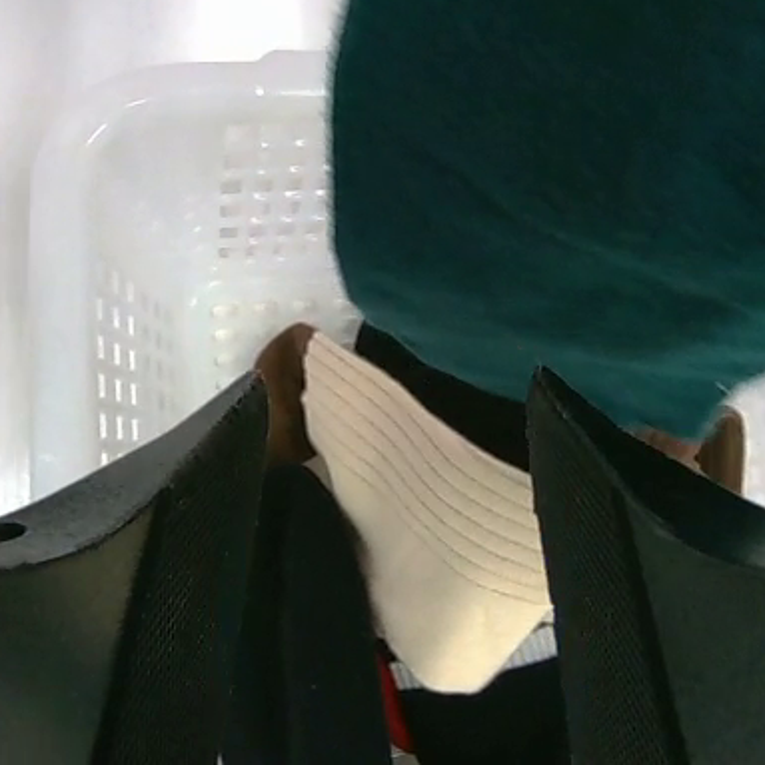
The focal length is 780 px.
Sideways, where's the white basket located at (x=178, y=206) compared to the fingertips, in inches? 2.8 inches left, approximately.
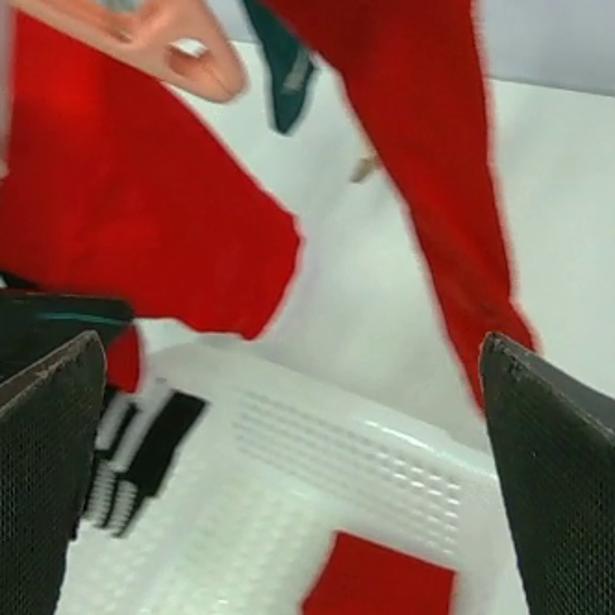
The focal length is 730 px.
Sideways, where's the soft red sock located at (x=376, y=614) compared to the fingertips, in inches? 1.9 inches right, approximately.
